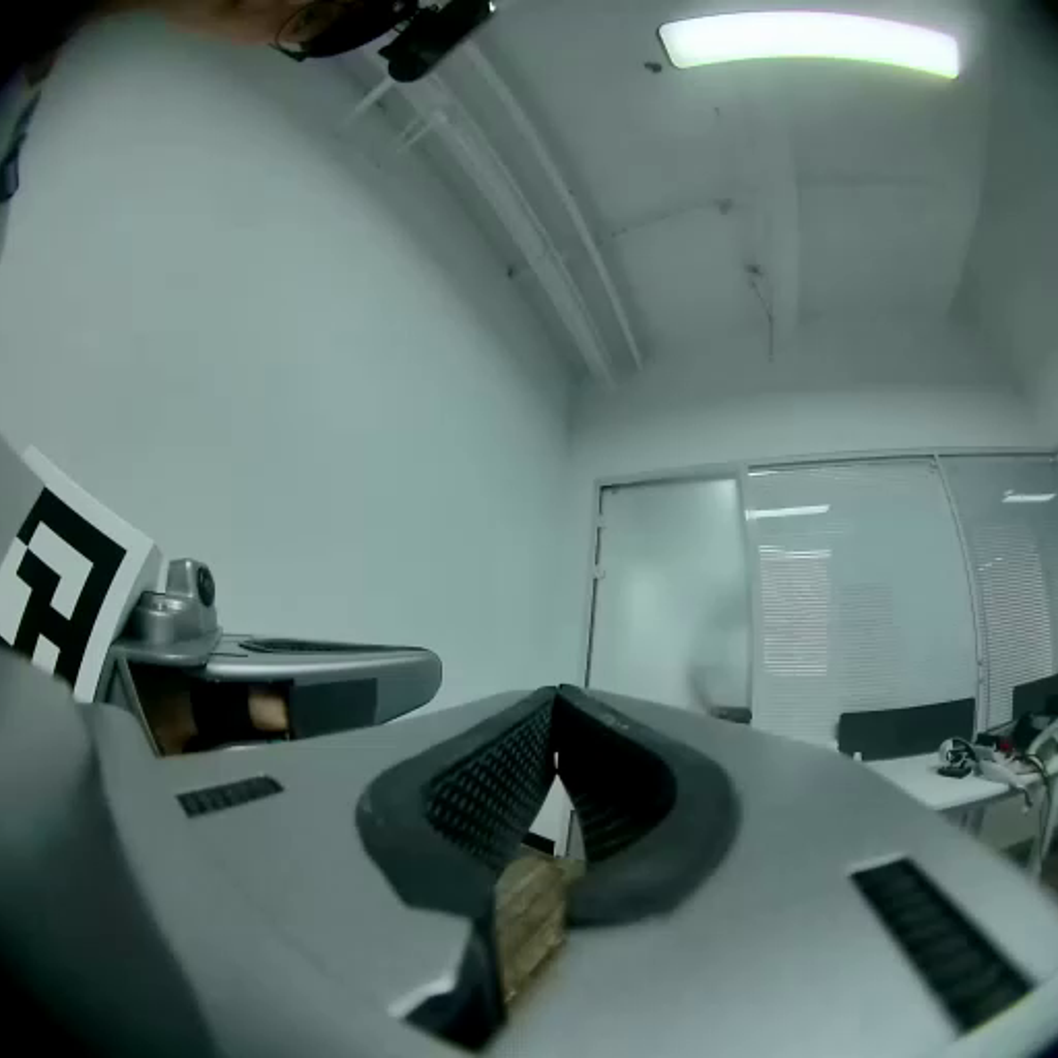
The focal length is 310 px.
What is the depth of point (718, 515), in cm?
173.1
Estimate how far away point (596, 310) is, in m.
2.053
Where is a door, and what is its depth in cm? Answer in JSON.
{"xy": [670, 600], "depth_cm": 170.2}
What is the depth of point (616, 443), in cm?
219.3
